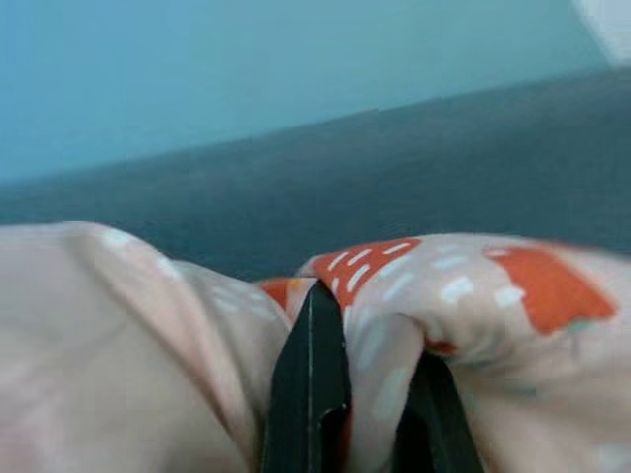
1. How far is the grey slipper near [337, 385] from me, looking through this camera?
Not in the image.
2. Find the depth of the spot at [566, 451].
0.077 meters.
